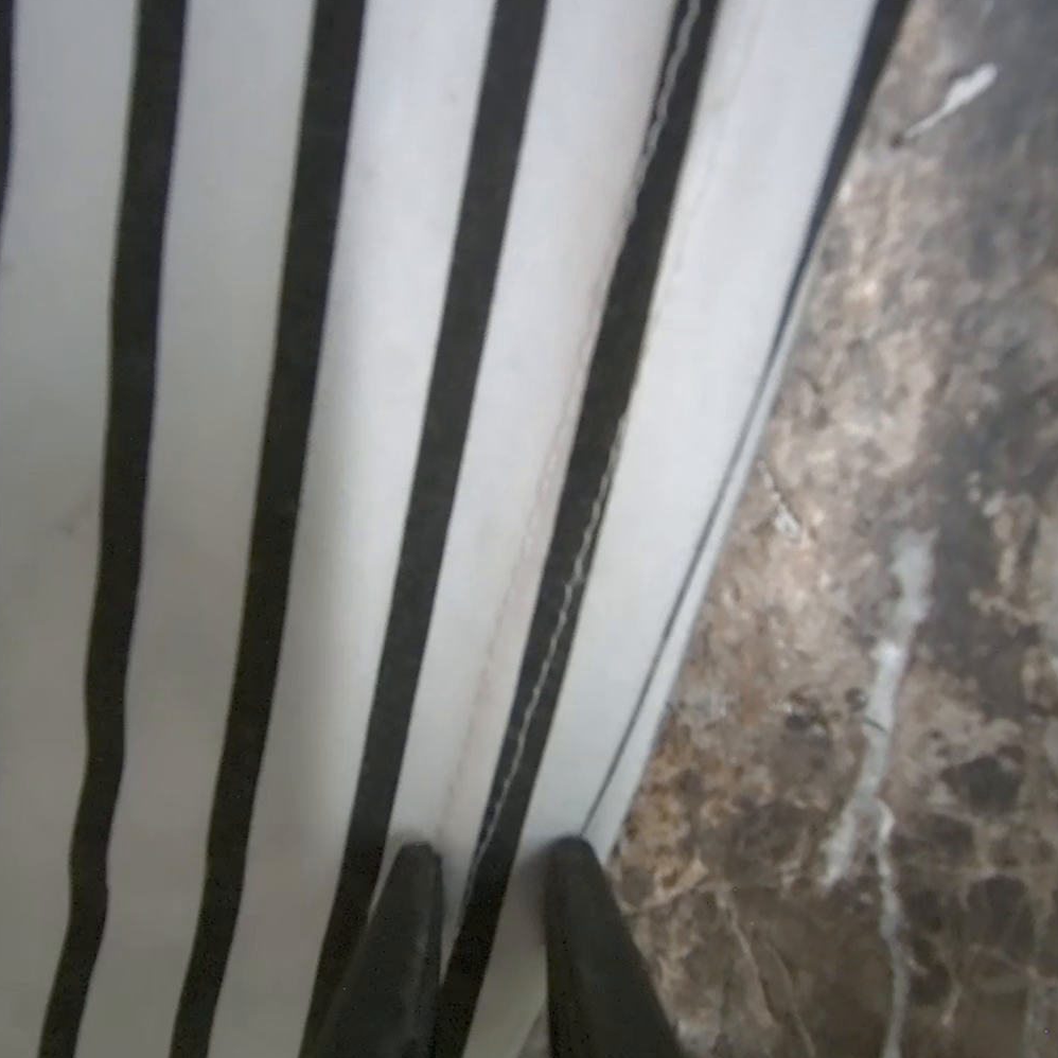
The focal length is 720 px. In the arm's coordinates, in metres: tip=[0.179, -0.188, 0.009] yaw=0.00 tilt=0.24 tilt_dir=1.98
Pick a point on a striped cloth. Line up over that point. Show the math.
Striped cloth: pixel (146, 257)
Going straight down, the gripper lands at: (490, 868)
Gap right in the picture: about -0.038 m
Gap up in the picture: about 0.075 m
Picture right, in the arm's axes = (cos(yaw), sin(yaw)) = (cos(0.00), sin(0.00)) = (1.000, 0.000)
Picture up, in the arm's axes = (-sin(yaw), cos(yaw)) = (0.000, 1.000)
Move = gap right * picture right + gap up * picture up = -0.038 * (1.000, 0.000) + 0.075 * (0.000, 1.000) = (-0.038, 0.075) m
Target = tip + move = (0.179, -0.188) + (-0.038, 0.075) = (0.141, -0.113) m
Distance to move = sqrt((-0.038)^2 + 0.075^2) = 0.084 m
Lined up before the move (within 0.02 m)? 0.084 >= 0.02, so no
